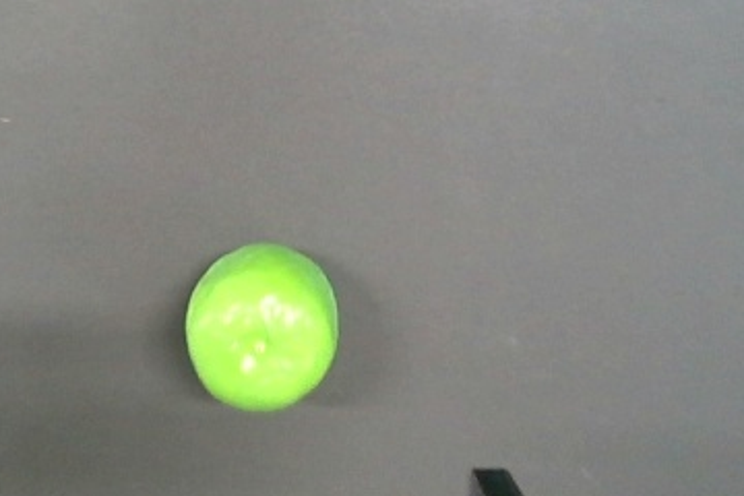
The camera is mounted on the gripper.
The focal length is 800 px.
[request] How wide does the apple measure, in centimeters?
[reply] 7.3cm.
